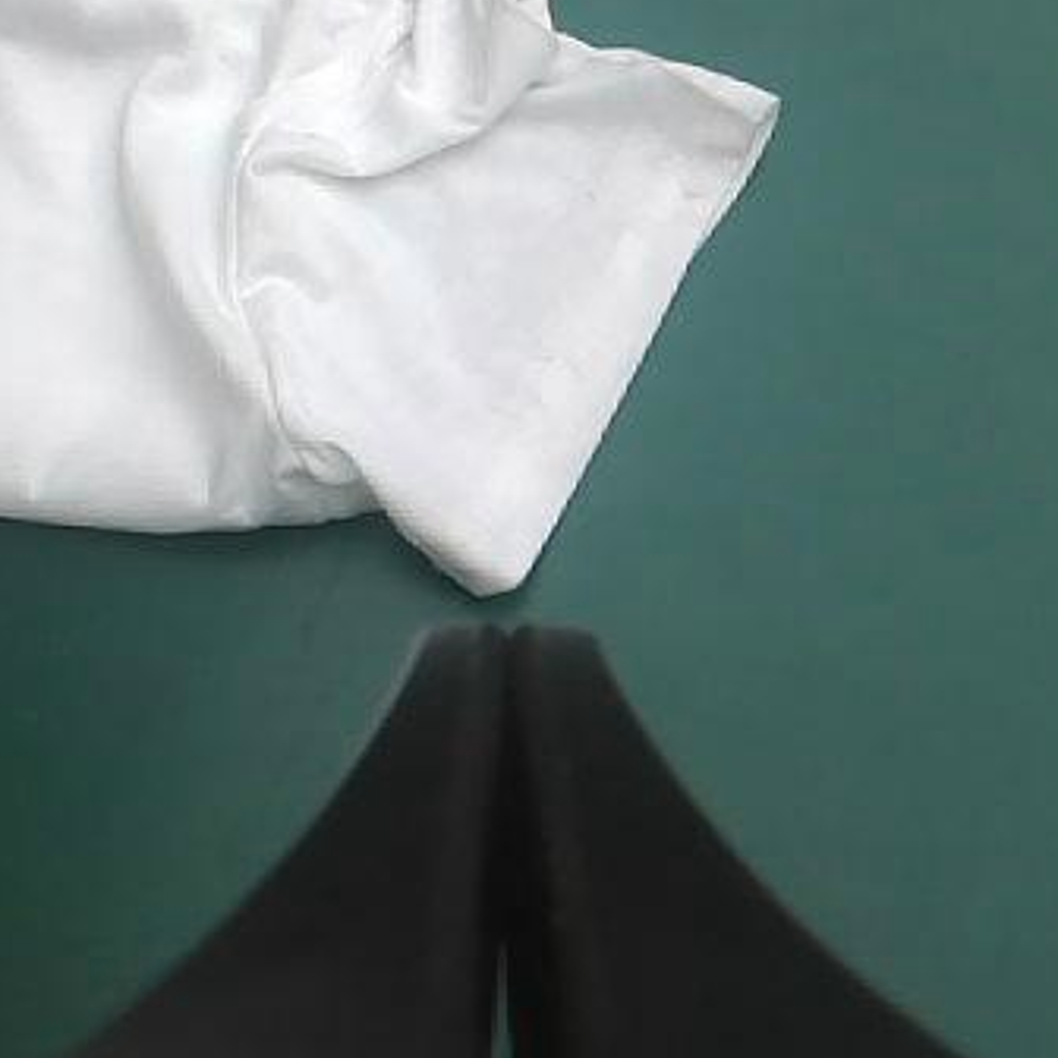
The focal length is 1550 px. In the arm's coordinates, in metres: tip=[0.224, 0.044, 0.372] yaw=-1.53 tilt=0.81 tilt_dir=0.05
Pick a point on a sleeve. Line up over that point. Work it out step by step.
Sleeve: at (467, 253)
Going straight down, the gripper lands at: (485, 968)
Offset right in the picture ≈ -0.009 m
Offset up in the picture ≈ 0.198 m
Picture right, in the arm's axes = (cos(yaw), sin(yaw)) = (cos(-1.53), sin(-1.53)) = (0.041, -0.999)
Picture up, in the arm's axes = (-sin(yaw), cos(yaw)) = (0.999, 0.041)
Move = offset right × picture right + offset up × picture up = -0.009 × (0.041, -0.999) + 0.198 × (0.999, 0.041) = (0.197, 0.017) m
New position = tip + move = (0.224, 0.044) + (0.197, 0.017) = (0.421, 0.061) m
Distance to move = √(0.197² + 0.017²) = 0.198 m
Already lined up (within 0.02 m)? 0.198 ≥ 0.02, so no
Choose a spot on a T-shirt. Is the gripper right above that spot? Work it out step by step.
T-shirt: at (11, 118)
Going straight down, the gripper lands at: (485, 968)
Offset right in the picture ≈ -0.151 m
Offset up in the picture ≈ 0.240 m
Picture right, in the arm's axes = (cos(yaw), sin(yaw)) = (cos(-1.53), sin(-1.53)) = (0.041, -0.999)
Picture up, in the arm's axes = (-sin(yaw), cos(yaw)) = (0.999, 0.041)
Move = offset right × picture right + offset up × picture up = -0.151 × (0.041, -0.999) + 0.240 × (0.999, 0.041) = (0.234, 0.161) m
New position = tip + move = (0.224, 0.044) + (0.234, 0.161) = (0.458, 0.205) m
Distance to move = √(0.234² + 0.161²) = 0.284 m
Lined up (within 0.02 m)? 0.284 ≥ 0.02, so no
